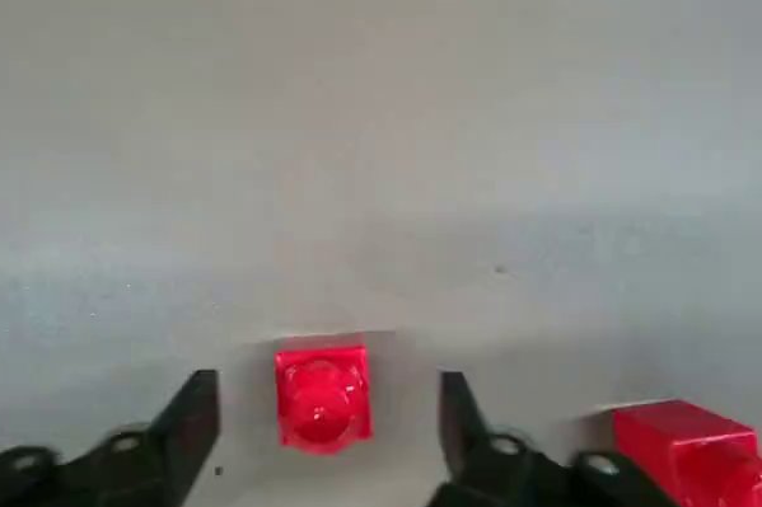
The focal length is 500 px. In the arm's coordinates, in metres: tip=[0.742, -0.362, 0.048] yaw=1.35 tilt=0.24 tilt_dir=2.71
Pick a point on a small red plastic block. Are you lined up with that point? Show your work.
Small red plastic block: at (322, 388)
Spot straight below the gripper: (331, 385)
Gap right in the image ≈ -0.003 m
Gap up in the image ≈ -0.001 m
Image right, in the arm's axes = (cos(yaw), sin(yaw)) = (cos(1.35), sin(1.35)) = (0.219, 0.976)
Image up, in the arm's axes = (-sin(yaw), cos(yaw)) = (-0.976, 0.219)
Move = gap right × image right + gap up × image up = -0.003 × (0.219, 0.976) + (-0.001) × (-0.976, 0.219) = (0.000, -0.003) m
New position = tip + move = (0.742, -0.362) + (0.000, -0.003) = (0.742, -0.365) m
Distance to move = √(0.000² + (-0.003)²) = 0.003 m
Lined up (within 0.02 m)? 0.003 < 0.02, so yes
